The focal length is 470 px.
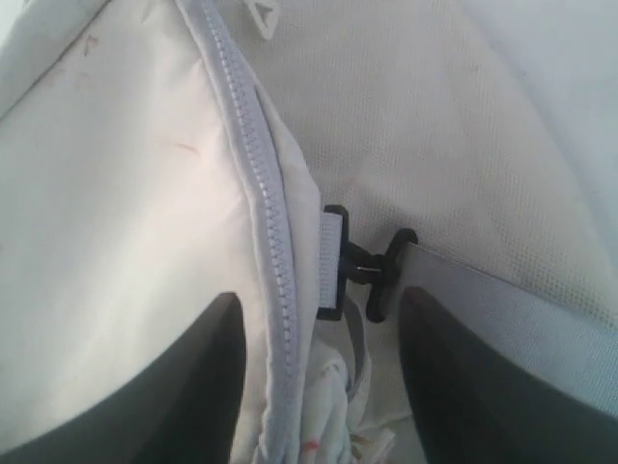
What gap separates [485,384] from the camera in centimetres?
7.5

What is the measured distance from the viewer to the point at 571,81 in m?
0.235

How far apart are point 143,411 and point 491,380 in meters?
0.053

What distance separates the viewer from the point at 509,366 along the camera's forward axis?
8.1 cm

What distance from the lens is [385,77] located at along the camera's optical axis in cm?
26.1

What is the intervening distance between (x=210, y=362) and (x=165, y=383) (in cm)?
1.2

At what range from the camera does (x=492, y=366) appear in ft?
0.263

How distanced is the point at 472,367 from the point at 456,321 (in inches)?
0.69

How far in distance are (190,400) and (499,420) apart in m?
0.046

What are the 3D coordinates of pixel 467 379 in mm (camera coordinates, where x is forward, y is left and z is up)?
(76, -25, -27)

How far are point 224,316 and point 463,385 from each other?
51 mm

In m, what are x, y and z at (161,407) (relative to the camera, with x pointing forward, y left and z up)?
(0.072, 0.022, -0.029)

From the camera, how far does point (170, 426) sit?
0.067 metres

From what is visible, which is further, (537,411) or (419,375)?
(419,375)

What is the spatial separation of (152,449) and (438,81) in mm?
233

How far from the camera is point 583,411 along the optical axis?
0.067 metres

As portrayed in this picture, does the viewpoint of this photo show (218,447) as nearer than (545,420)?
No

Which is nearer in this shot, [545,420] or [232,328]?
[545,420]

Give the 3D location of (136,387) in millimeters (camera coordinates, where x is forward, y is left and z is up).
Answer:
(78, 28, -29)

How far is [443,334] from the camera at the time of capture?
0.091 metres

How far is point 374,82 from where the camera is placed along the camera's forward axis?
0.859 ft
